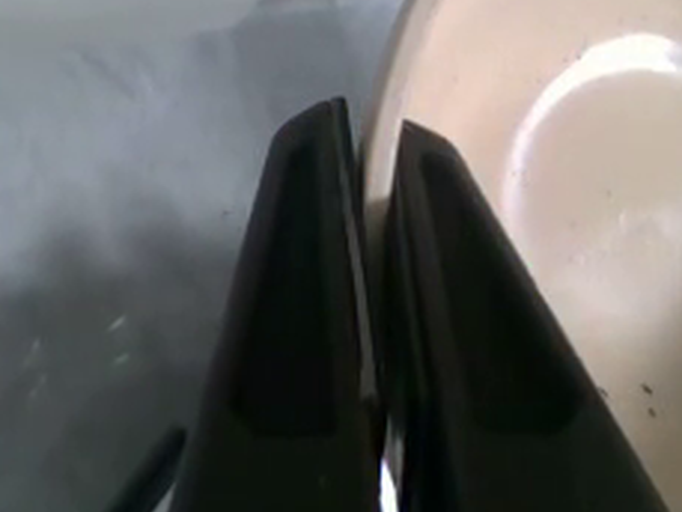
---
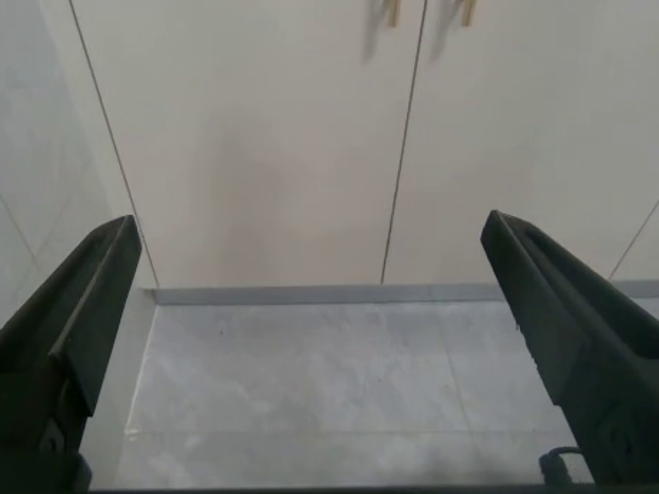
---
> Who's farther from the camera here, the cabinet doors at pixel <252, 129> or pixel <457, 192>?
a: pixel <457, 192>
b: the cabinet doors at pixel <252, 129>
a
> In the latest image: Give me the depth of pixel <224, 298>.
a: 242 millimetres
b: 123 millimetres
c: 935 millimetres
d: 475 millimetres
c
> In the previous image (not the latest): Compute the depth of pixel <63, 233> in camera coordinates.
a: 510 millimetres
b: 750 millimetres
b
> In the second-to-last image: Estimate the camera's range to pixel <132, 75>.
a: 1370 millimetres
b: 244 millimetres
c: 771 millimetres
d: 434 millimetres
c
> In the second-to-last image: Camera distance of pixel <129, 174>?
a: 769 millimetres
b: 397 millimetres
a
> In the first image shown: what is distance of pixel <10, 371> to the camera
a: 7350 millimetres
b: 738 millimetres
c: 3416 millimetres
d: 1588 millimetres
b
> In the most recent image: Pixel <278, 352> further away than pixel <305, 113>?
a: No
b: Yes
b
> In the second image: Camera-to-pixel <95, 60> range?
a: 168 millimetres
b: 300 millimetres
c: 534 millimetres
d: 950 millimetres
c
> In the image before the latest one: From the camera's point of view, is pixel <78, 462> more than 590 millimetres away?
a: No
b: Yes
b
